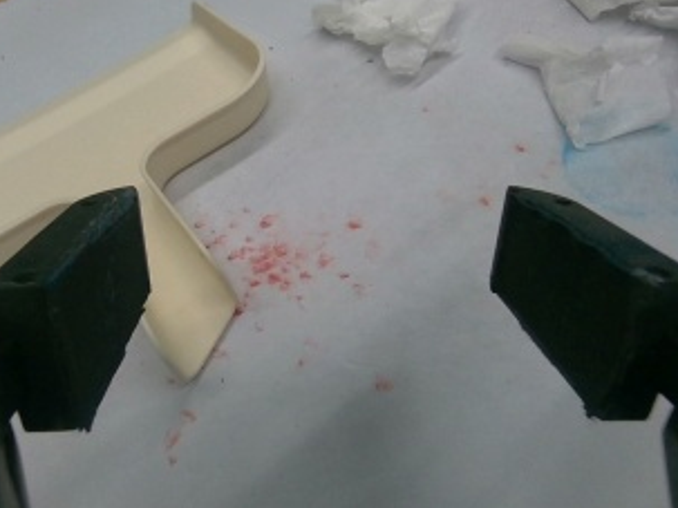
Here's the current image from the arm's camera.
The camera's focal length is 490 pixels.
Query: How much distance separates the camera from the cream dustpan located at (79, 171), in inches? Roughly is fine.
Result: 8 in
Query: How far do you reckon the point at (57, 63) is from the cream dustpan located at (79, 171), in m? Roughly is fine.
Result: 0.10 m
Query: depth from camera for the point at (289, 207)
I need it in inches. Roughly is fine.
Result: 7 in
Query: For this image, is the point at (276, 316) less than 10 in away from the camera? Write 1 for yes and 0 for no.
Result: 1
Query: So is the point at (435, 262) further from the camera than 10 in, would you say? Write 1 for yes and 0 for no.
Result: 0
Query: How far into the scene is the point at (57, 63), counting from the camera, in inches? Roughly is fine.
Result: 10 in
